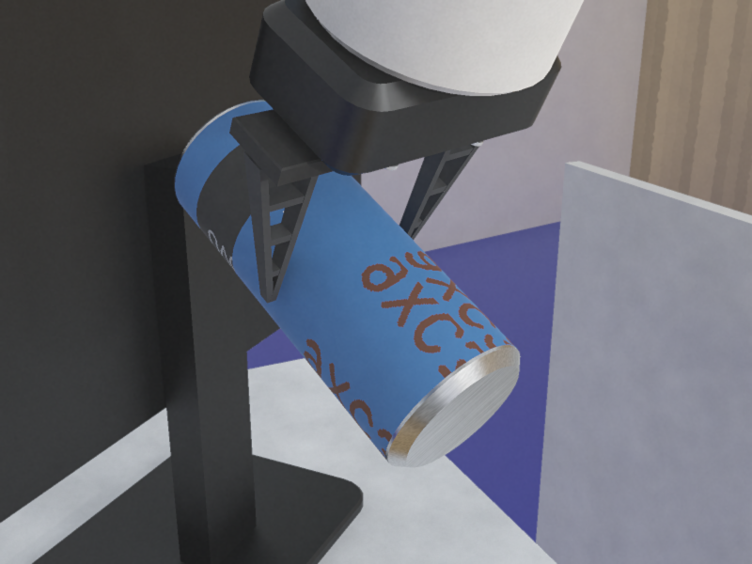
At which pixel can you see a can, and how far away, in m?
(359, 304), 0.264 m

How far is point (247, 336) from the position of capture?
2.063 ft

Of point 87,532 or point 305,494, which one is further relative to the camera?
point 305,494

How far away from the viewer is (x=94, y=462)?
2.377 ft

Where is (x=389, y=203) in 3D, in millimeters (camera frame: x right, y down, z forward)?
(55, -319, 3585)

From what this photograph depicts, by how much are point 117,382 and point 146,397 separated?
31mm

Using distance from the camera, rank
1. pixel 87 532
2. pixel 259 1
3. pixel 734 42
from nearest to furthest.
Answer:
1. pixel 259 1
2. pixel 87 532
3. pixel 734 42

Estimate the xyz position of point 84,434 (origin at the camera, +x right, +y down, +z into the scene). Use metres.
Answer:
(-0.161, 0.084, 0.487)

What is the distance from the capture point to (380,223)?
0.931 feet

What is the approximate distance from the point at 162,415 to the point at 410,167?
287.6cm

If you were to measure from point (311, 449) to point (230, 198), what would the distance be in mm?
481

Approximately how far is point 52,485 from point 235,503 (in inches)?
6.04

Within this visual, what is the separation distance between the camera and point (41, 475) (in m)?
0.462

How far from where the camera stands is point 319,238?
27.6cm

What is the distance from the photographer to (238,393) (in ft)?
1.896

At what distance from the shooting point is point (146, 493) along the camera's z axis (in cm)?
66.4

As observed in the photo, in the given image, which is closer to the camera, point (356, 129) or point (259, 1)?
point (356, 129)

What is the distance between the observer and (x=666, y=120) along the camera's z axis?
4146 millimetres
